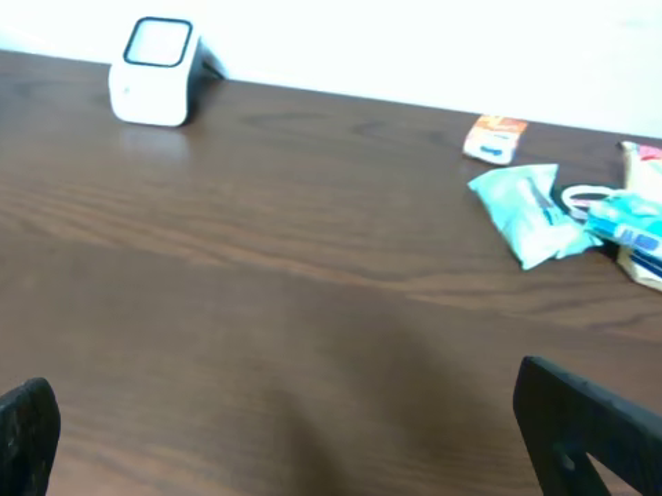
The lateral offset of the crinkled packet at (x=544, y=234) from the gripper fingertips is 22.9 centimetres right.
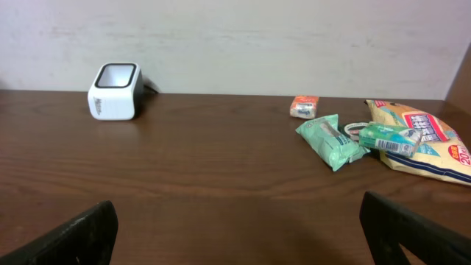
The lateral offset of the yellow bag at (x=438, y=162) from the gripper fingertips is 29.9 centimetres right.
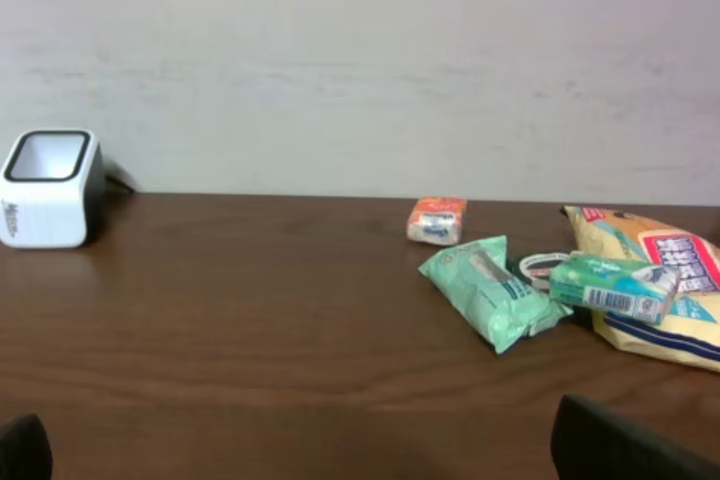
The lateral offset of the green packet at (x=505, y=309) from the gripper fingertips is 15.8 centimetres right.
